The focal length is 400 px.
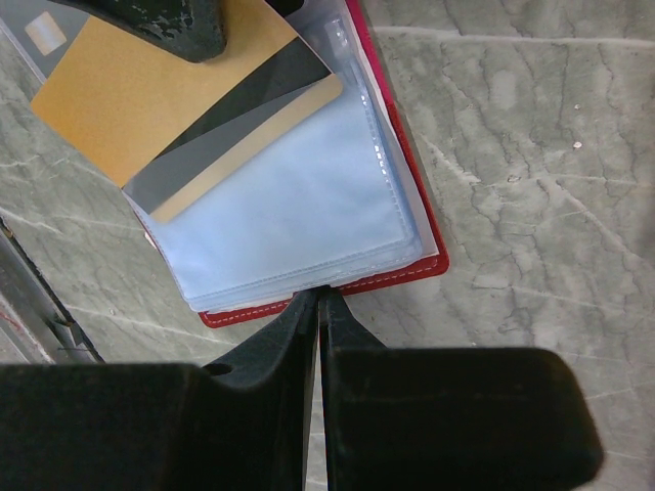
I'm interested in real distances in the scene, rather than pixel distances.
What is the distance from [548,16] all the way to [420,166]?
0.159ft

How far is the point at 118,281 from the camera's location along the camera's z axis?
176 millimetres

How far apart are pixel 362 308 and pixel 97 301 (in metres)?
0.125

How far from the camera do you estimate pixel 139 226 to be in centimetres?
15.8

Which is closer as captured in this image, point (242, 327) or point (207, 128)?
point (207, 128)

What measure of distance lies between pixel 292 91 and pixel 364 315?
8.6 centimetres

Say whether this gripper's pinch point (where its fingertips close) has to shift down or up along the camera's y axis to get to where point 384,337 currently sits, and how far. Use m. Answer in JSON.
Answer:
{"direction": "down", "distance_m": 0.020}

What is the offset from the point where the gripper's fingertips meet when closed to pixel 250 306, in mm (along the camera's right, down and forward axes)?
(-29, 7, 0)

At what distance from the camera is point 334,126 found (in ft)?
0.364

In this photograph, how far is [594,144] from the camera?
0.356 feet

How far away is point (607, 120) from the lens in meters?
0.105

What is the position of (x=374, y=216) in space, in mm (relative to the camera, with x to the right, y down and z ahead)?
(11, -8, 117)

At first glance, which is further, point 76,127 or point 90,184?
point 90,184

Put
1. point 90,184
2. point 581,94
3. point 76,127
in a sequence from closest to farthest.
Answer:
point 581,94
point 76,127
point 90,184

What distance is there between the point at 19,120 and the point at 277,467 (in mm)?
158

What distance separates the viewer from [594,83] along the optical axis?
0.334ft

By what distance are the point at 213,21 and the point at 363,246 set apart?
6.9cm

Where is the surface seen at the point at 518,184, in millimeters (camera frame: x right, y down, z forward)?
(54, -17, 118)

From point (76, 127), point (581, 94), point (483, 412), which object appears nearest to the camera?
point (483, 412)

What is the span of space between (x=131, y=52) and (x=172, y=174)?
1.48 inches

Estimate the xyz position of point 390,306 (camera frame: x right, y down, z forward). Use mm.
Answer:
(20, 24, 149)

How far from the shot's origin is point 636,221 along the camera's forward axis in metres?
0.115

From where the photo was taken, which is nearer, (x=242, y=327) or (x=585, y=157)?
(x=585, y=157)

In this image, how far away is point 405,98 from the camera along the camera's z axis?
11.4 cm

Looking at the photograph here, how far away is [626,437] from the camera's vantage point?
0.505 feet

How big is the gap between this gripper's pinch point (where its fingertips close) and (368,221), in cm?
4.1

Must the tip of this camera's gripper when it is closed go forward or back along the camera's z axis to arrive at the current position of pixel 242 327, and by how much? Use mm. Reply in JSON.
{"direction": "forward", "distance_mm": 23}
